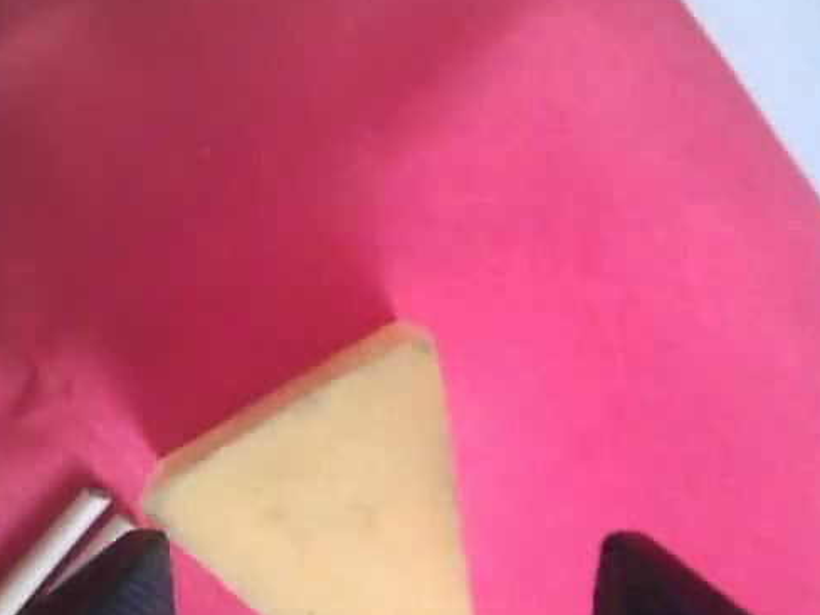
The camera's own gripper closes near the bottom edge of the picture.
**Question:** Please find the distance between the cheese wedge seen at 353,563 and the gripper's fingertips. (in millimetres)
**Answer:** The cheese wedge seen at 353,563 is 8mm away.

